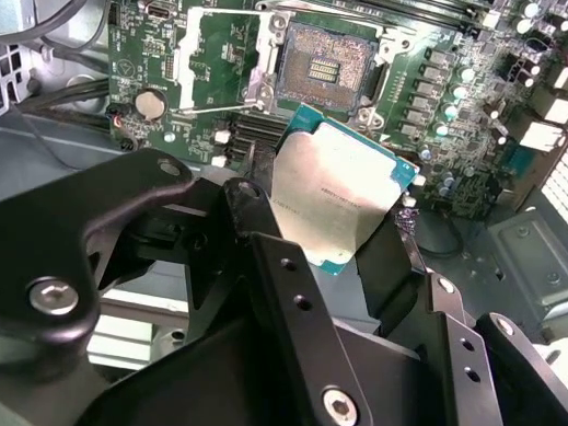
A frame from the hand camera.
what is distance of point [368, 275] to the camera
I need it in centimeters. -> 14.5 cm.
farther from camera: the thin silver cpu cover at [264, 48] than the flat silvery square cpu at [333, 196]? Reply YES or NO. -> YES.
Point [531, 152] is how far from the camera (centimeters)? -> 30.5 cm.
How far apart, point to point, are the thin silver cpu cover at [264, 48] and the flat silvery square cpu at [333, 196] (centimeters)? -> 16.7 cm.
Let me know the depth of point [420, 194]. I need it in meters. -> 0.343 m.
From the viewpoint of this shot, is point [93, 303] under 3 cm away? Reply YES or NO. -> NO.
